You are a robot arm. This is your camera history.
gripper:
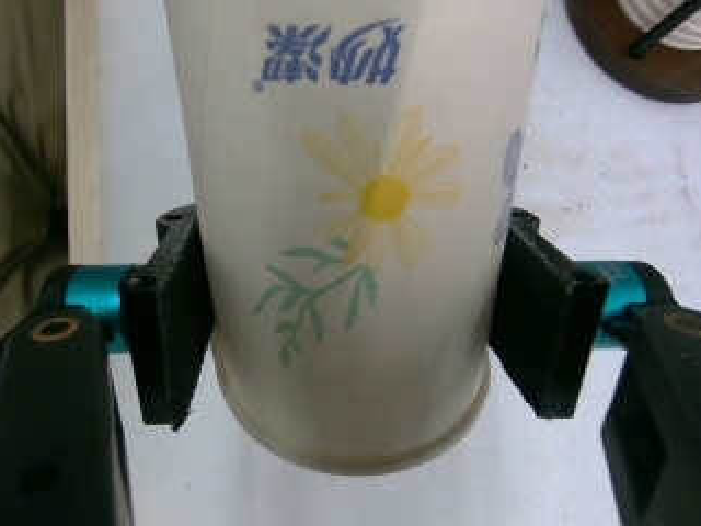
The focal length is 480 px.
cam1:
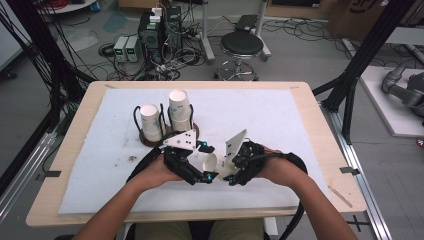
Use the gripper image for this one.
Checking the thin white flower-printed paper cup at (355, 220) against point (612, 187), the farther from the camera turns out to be point (612, 187).
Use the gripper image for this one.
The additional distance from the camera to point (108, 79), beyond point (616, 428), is 10.9 centimetres.
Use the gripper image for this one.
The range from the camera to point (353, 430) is 8.9 centimetres.
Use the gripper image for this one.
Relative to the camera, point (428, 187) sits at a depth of 7.2 centimetres.
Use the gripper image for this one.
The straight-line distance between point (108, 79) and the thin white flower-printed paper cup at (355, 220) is 16.7 centimetres.
